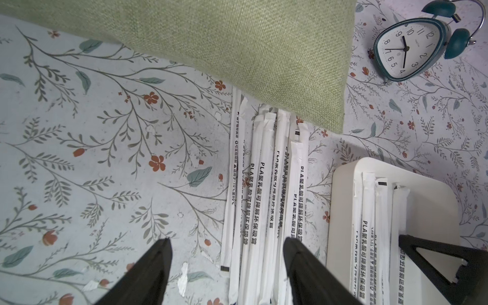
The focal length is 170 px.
Left or right: which way must the jaws travel to line up with the teal alarm clock?
Relative to the gripper, the teal alarm clock is on the right.
Left or right: which way must the jaws travel to line up with the floral cloth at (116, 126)?
Relative to the gripper, the floral cloth is on the left.
Left or right: which way must the jaws travel to line up with the white tray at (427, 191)?
Relative to the gripper, the white tray is on the right.
